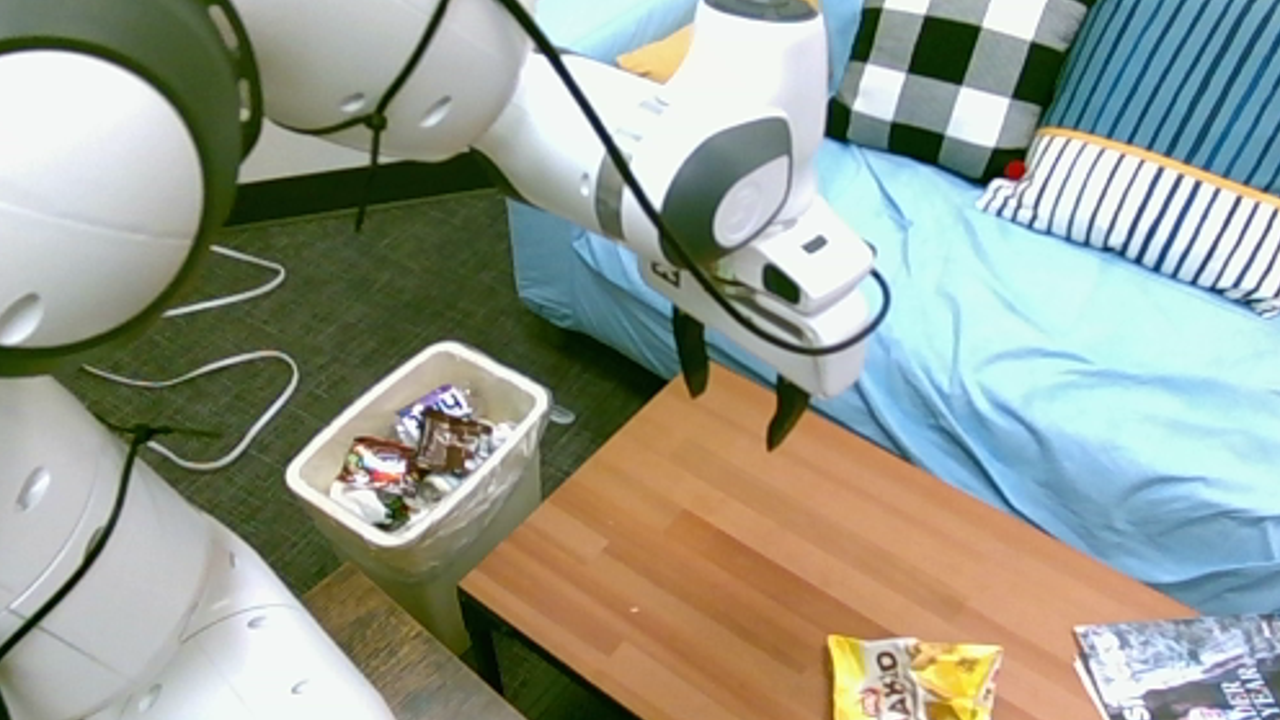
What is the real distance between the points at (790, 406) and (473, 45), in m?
0.461
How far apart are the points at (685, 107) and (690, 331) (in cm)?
27.4
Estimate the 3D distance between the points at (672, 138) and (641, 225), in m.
0.052
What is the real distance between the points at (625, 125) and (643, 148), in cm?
2.1
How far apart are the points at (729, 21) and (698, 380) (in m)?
0.331
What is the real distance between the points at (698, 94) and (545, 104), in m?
0.092
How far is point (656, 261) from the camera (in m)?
0.792
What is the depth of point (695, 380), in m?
0.848
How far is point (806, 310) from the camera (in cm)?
66.8
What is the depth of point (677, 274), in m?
0.779
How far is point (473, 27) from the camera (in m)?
0.357
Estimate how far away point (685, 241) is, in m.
0.570
